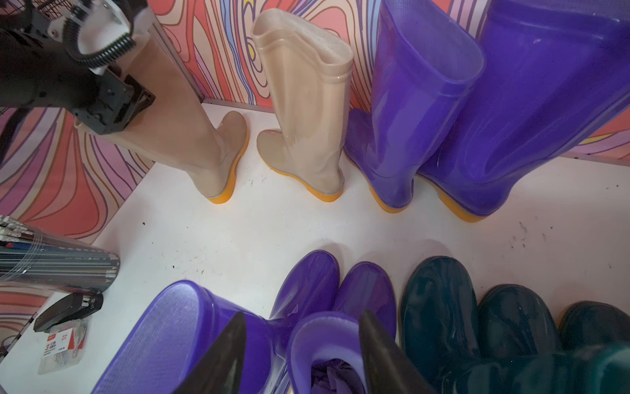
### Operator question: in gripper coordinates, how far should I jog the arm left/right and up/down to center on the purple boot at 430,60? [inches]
4.2 to the right / 4.0 up

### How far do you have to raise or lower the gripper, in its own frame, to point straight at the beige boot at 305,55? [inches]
4.3 up

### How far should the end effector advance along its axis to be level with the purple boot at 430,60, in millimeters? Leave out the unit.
155

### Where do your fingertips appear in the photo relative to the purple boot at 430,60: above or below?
below

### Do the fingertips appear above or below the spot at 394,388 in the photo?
above

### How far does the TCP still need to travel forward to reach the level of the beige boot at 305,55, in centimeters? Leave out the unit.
23.0

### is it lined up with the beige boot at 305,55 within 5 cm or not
no

